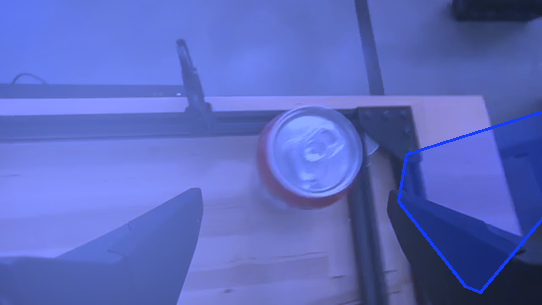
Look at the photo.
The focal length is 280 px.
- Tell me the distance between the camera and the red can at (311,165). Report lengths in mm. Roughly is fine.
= 218
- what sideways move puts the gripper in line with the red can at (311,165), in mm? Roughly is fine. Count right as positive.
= +17
